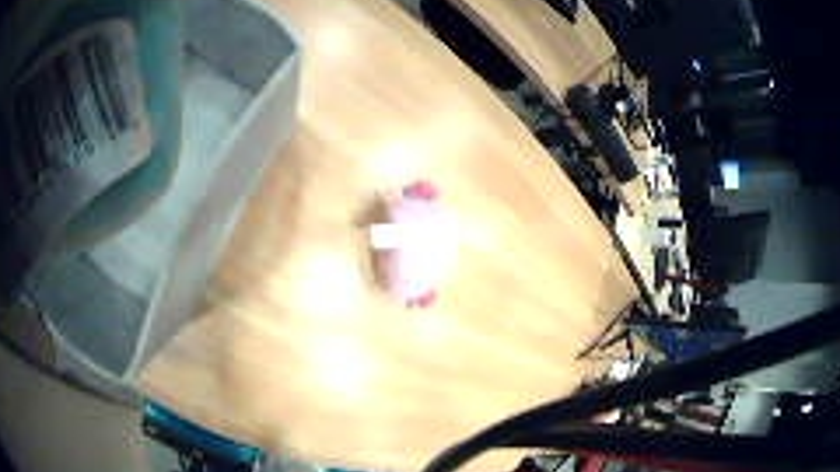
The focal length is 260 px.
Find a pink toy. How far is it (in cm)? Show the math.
Pixel: (411, 242)
Edges: (372, 244), (449, 244)
Size in pixels = 449 - 372 = 77 px
Physical size ≈ 9.5 cm
Distance from the camera = focal length · physical size / size in pixels = 260 · 9.5 / 77 = 32.1 cm
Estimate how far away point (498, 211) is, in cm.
48.5
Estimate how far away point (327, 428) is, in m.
0.32
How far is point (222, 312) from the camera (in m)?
0.27
